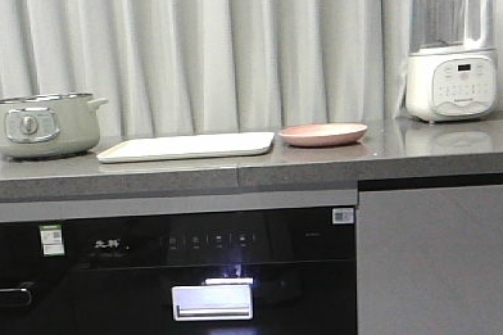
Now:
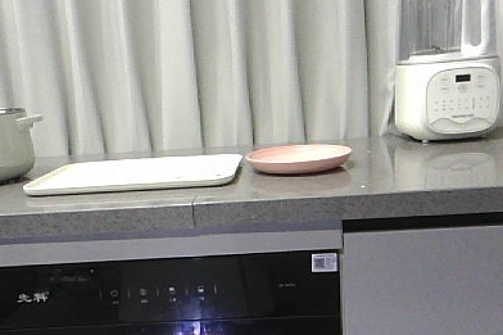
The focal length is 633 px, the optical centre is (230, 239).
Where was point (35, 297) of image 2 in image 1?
[109, 243]
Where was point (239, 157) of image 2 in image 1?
[272, 134]
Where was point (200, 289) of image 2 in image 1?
[242, 237]
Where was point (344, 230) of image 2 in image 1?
[359, 189]
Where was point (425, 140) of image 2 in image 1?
[431, 121]
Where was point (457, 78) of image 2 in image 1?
[459, 68]
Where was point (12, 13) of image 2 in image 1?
[76, 12]
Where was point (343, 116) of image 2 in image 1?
[361, 101]
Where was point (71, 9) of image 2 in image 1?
[127, 8]
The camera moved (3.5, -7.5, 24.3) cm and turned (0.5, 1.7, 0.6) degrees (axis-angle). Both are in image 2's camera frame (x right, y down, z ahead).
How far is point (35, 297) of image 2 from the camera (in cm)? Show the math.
In image 1: (109, 243)
Lens distortion: small
With the camera's turn undone = (109, 243) rotated by (-0.5, -1.7, -0.6) degrees = (89, 250)
Parallax in x = 89 - 35 = 54 px
Pixels from centre = 89 - 230 = -141 px
Depth = (focal length × move right - pixels from centre × move ahead) / parallax = (633 × 3.5 - (-141) × 24.3) / 54 = (2215.5 - (-3426.3)) / 54 = 5641.8 / 54 = 104.5 cm
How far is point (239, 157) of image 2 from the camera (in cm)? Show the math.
In image 1: (272, 134)
Lens distortion: small
With the camera's turn undone = (272, 134) rotated by (-0.5, -1.7, -0.6) degrees = (252, 139)
Parallax in y = 139 - 157 = -18 px
Pixels from centre = 139 - 239 = -100 px
Depth = (focal length × move down - pixels from centre × move ahead) / parallax = (633 × (-7.5) - (-100) × 24.3) / (-18) = (-4747.5 - (-2430)) / (-18) = -2317.5 / (-18) = 128.8 cm
